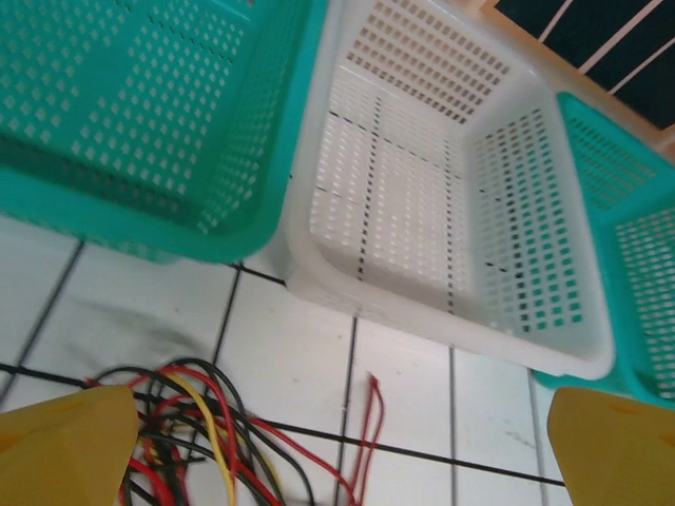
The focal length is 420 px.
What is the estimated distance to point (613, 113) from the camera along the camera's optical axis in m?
0.542

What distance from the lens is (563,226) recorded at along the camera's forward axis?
0.368 m

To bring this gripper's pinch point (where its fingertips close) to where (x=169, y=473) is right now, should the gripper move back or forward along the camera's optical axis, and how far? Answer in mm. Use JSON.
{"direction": "forward", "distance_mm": 127}

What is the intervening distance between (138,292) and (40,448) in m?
0.214

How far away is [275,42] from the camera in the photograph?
0.334 m

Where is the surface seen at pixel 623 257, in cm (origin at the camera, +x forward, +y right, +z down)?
(56.5, 39.4, 0.3)

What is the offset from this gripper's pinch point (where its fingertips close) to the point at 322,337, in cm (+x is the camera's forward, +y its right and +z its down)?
(22.0, -1.1, 2.8)

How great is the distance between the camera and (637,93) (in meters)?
0.518

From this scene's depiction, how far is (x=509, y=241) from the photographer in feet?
1.324

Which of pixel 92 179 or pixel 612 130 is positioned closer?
pixel 92 179

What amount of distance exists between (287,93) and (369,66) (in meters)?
0.239

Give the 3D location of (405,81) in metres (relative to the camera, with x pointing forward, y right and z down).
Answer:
(0.466, 0.079, -0.195)

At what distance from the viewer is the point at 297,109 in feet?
0.818

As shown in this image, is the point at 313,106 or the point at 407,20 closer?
the point at 313,106

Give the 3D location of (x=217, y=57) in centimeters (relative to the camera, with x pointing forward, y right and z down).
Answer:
(37.6, -10.7, -18.0)

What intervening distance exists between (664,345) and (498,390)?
270 millimetres

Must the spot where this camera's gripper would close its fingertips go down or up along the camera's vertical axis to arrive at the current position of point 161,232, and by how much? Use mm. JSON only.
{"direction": "up", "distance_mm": 44}

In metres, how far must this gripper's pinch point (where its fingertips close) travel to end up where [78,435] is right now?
0.051

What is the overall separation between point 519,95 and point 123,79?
39.7 cm

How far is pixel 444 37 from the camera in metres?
0.430

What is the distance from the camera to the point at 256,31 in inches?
16.00

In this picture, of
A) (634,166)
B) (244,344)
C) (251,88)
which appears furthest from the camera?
(634,166)

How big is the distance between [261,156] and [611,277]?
521 millimetres

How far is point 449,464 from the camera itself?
32.1 cm

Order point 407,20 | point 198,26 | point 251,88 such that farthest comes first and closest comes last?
point 407,20 > point 198,26 > point 251,88

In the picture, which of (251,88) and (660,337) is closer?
(251,88)

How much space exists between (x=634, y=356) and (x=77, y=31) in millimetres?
654
